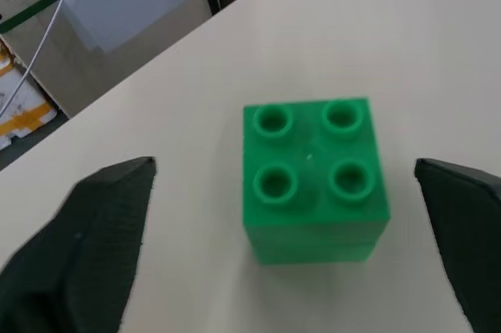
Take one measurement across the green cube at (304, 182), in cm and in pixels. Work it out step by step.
True span ≈ 3.3 cm
Opposite edges: (242, 186), (382, 178)
Span in pixels = √((382 − 242)² + (186 − 178)²) = 140 px
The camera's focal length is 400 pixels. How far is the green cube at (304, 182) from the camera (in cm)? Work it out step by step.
Depth = focal length × true span / span in pixels = 400 × 3.3 / 140 = 9.4 cm
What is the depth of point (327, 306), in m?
0.111
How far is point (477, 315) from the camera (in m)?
0.075
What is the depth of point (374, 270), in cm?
11.4
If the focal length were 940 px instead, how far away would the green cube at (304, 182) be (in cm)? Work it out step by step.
Depth = focal length × true span / span in pixels = 940 × 3.3 / 140 = 22.2 cm
